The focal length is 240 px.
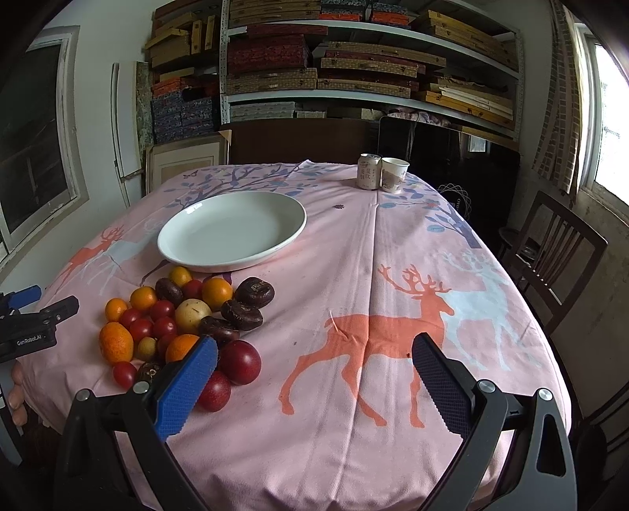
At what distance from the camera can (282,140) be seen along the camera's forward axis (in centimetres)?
125.7

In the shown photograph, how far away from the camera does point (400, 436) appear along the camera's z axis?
0.501ft

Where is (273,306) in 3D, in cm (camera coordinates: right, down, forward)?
(-5.0, 4.5, 28.2)

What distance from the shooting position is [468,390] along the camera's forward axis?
0.06 metres

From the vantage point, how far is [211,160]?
1268 millimetres

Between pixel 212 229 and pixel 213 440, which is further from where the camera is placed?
pixel 212 229

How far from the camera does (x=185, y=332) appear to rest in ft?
0.74

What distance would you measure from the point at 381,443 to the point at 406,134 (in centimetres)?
135.8

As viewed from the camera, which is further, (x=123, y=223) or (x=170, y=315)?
(x=123, y=223)

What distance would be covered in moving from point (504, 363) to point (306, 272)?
0.28 m

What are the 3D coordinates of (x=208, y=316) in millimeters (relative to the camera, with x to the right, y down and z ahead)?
(-110, 49, 226)

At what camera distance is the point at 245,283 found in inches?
11.08

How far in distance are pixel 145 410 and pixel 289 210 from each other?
0.41m

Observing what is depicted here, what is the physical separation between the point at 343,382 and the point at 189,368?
0.510ft

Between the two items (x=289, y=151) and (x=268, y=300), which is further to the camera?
(x=289, y=151)

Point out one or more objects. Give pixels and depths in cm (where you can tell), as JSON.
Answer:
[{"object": "red fruit", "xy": [240, 361], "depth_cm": 18.7}, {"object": "dark wooden chair", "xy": [550, 251]}, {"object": "paper cup", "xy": [394, 173], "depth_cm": 56.3}, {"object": "can", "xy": [368, 171], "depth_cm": 58.5}]

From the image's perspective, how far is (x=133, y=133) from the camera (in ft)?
3.58

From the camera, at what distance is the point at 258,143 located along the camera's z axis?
1271mm
